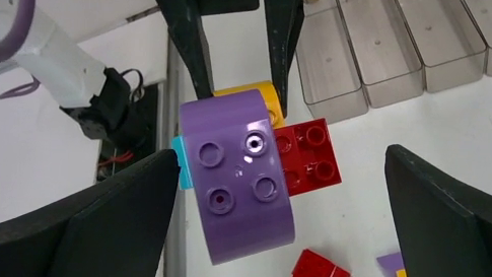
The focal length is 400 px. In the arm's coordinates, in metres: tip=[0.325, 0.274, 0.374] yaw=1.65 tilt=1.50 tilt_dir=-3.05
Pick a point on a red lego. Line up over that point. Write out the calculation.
Red lego: at (307, 158)
Where the gripper would land: (281, 155)
Offset right in the image ≈ 0.002 m
Offset up in the image ≈ 0.017 m
Image right, in the arm's axes = (cos(yaw), sin(yaw)) = (cos(1.65), sin(1.65)) = (-0.079, 0.997)
Image up, in the arm's axes = (-sin(yaw), cos(yaw)) = (-0.997, -0.079)
Move = offset right · image right + offset up · image up = 0.002 · (-0.079, 0.997) + 0.017 · (-0.997, -0.079) = (-0.017, 0.001) m
Goal = tip + move = (0.325, 0.274) + (-0.017, 0.001) = (0.308, 0.275) m
Length of the move = √((-0.017)² + 0.001²) = 0.017 m
Already lined up (within 0.02 m)? 0.017 < 0.02, so yes
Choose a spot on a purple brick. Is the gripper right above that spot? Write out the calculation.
Purple brick: at (233, 158)
Where the gripper would land: (281, 155)
Offset right in the image ≈ -0.015 m
Offset up in the image ≈ -0.003 m
Image right, in the arm's axes = (cos(yaw), sin(yaw)) = (cos(1.65), sin(1.65)) = (-0.079, 0.997)
Image up, in the arm's axes = (-sin(yaw), cos(yaw)) = (-0.997, -0.079)
Move = offset right · image right + offset up · image up = -0.015 · (-0.079, 0.997) + (-0.003) · (-0.997, -0.079) = (0.004, -0.015) m
Goal = tip + move = (0.325, 0.274) + (0.004, -0.015) = (0.329, 0.259) m
Length of the move = √(0.004² + (-0.015)²) = 0.016 m
Lined up (within 0.02 m)? 0.016 < 0.02, so yes
